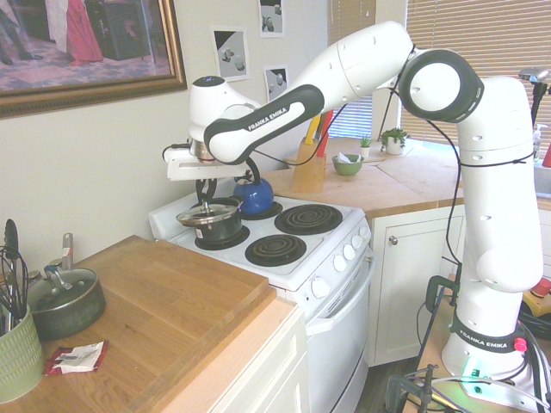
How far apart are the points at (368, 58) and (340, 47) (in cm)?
5.7
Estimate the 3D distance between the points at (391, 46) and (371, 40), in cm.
3.4
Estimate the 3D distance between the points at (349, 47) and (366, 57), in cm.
3.6
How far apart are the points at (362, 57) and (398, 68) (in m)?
0.064
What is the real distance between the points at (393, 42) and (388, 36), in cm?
1.3
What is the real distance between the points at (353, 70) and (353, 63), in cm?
1.1
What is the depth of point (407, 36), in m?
0.564
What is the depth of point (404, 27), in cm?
56.7
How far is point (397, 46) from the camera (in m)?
0.559
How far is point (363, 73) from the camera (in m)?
0.588
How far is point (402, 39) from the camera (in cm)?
55.8
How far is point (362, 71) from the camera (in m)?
0.586
